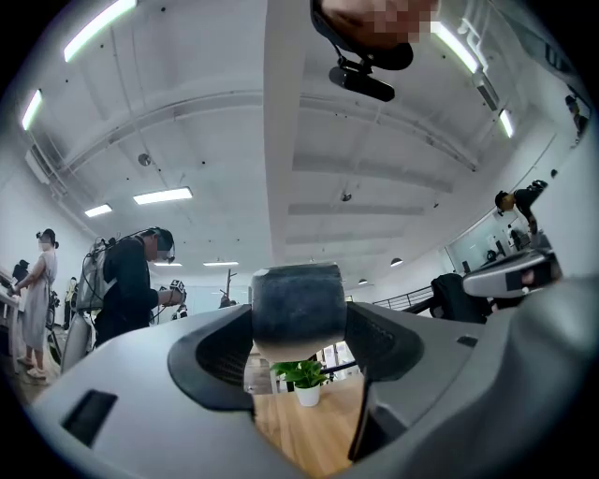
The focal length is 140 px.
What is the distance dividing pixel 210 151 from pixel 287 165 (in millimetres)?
2051

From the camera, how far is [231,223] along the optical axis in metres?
3.904

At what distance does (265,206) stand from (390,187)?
3467 millimetres

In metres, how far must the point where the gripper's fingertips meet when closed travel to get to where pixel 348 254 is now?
7.035

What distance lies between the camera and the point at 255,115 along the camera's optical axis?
1696 millimetres

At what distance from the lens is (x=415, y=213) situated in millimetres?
4432

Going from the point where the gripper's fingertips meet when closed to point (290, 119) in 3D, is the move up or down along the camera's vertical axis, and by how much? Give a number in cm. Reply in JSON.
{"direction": "up", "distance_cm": 78.4}

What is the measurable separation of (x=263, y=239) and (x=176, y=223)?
9.349ft

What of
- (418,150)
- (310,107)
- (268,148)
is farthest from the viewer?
(418,150)

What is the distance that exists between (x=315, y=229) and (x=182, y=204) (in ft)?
12.976

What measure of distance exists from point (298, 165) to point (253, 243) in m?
3.406

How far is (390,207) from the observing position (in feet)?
13.693

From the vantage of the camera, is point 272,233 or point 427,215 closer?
point 272,233

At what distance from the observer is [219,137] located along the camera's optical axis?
6.129ft

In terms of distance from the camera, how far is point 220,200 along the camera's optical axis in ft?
10.238

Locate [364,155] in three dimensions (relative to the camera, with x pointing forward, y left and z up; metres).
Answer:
(2.487, -1.336, 1.665)

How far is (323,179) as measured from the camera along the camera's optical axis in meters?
3.022

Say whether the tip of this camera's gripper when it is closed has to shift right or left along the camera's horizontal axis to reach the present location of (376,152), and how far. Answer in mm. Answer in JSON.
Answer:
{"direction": "right", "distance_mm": 1583}

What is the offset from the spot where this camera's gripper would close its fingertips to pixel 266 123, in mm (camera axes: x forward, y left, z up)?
(605, 206, 756)

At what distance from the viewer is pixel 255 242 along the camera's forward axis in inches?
196.44

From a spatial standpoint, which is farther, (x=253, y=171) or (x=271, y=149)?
(x=253, y=171)

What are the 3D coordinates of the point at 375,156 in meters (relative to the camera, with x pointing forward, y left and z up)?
(2.507, -1.610, 1.694)

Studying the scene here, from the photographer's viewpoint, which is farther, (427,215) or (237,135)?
(427,215)

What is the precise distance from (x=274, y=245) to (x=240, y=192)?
5.774ft

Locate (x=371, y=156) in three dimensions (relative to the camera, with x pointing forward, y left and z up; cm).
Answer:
(250.4, -149.5, 167.5)

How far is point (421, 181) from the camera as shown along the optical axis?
10.145 ft

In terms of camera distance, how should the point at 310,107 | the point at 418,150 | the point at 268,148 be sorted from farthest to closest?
the point at 418,150
the point at 310,107
the point at 268,148
